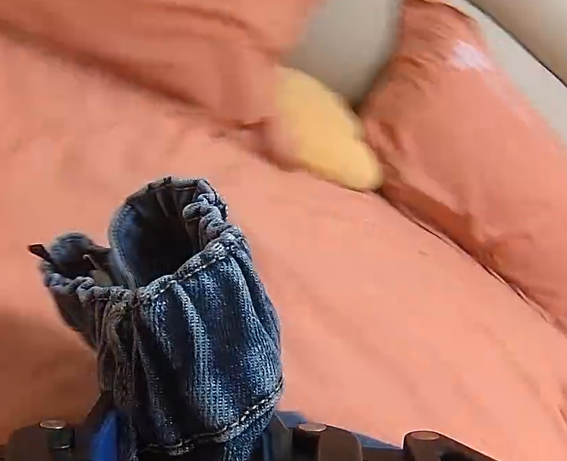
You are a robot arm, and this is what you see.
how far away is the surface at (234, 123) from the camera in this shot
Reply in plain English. From where the picture was taken, the surface at (234, 123) is about 67.4 centimetres away.
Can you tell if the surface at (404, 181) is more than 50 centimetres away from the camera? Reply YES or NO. YES.
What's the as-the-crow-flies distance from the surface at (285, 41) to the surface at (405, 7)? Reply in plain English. Straight-line distance, the surface at (285, 41) to the surface at (405, 7): 34.1 centimetres.
